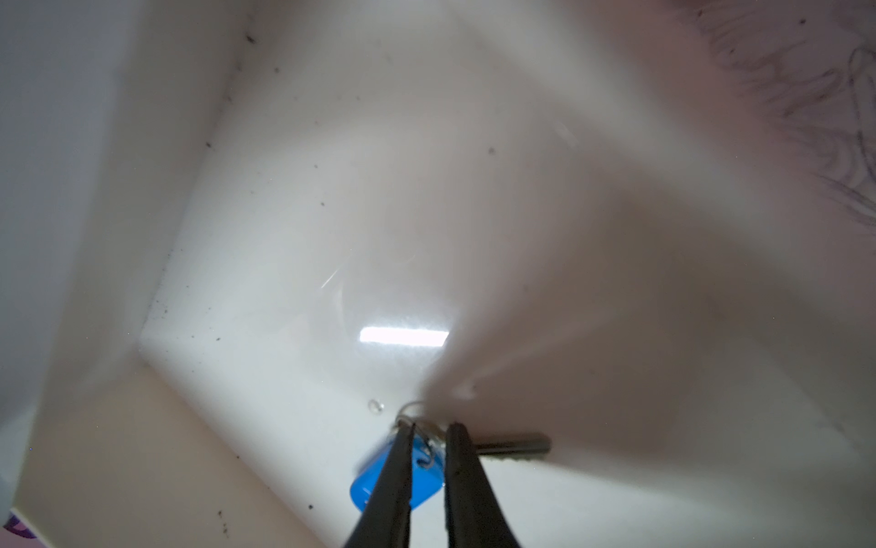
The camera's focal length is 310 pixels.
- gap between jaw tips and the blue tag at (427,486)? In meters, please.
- 0.018 m.
